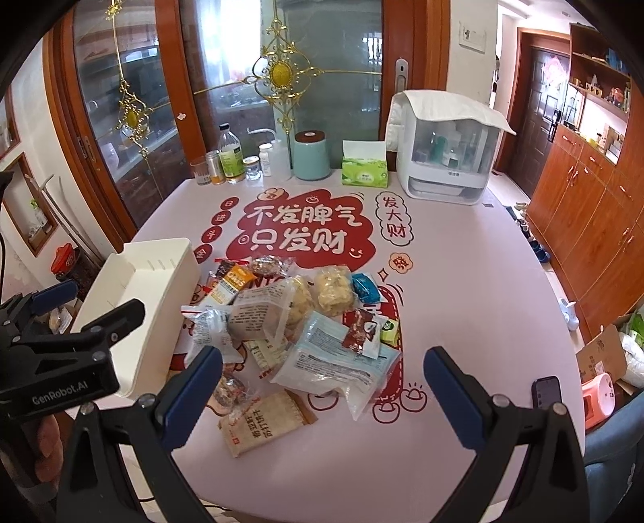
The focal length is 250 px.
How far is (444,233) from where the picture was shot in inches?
20.99

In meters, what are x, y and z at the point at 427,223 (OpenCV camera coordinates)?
(0.256, -0.131, 0.556)

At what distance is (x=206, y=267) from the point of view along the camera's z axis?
0.490m

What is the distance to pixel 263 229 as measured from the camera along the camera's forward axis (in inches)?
22.04

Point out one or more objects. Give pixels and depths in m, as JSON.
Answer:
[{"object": "tan cracker packet", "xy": [262, 423], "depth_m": 0.284}]

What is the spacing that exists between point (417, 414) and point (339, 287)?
239 millimetres

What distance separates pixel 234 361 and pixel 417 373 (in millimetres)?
282

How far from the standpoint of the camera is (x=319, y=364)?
0.300 meters

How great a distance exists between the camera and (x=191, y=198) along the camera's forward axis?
0.696m

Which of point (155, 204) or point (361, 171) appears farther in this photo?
point (155, 204)

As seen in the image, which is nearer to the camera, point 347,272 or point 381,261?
point 347,272

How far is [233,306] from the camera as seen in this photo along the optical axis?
378 mm

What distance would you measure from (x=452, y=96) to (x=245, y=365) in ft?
2.360

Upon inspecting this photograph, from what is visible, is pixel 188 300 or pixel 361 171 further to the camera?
pixel 361 171

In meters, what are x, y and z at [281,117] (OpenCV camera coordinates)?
(-0.130, -0.498, 0.647)

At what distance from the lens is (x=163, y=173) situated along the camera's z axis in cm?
82.4

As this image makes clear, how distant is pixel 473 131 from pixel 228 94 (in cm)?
72.4

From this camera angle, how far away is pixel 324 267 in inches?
17.45
